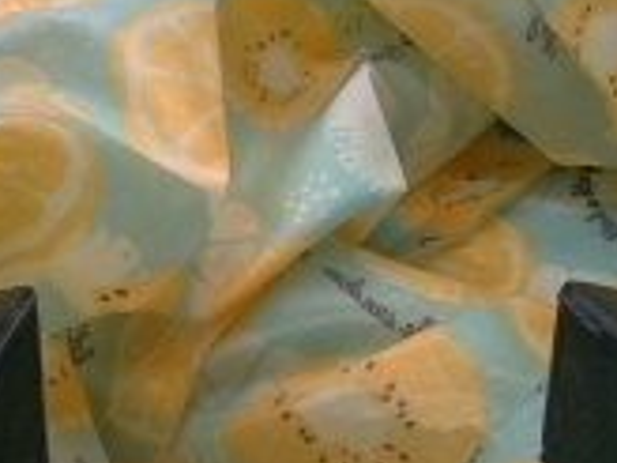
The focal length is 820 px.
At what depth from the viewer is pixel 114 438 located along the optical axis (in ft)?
0.51

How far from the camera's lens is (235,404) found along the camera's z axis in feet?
0.51

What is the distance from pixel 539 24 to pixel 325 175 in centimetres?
6.2

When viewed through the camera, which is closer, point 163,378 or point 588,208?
point 163,378

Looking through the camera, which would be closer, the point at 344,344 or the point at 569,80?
the point at 344,344

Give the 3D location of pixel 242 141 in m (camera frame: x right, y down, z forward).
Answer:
(-0.015, -0.020, 0.184)

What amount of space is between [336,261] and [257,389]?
1.28 inches

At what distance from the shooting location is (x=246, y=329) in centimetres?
16.2

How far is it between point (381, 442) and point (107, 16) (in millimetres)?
97

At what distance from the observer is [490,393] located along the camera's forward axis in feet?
0.48

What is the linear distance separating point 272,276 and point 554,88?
8.3 centimetres

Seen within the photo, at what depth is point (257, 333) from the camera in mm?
161

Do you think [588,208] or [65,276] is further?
[588,208]

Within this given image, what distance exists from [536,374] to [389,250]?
0.219 feet

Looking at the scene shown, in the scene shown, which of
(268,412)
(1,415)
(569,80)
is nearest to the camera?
(1,415)

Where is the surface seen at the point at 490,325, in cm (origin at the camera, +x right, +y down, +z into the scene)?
(3.3, 1.8, 15.5)

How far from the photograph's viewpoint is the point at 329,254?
17.4 cm

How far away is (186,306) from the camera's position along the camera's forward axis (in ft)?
0.51

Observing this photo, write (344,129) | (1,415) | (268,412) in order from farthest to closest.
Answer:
(344,129) > (268,412) > (1,415)

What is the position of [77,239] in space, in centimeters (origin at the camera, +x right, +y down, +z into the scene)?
(-3.9, 0.1, 13.3)

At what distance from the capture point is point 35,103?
0.472 feet

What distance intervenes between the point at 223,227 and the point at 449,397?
0.05 metres

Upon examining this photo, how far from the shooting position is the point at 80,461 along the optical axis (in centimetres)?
12.6
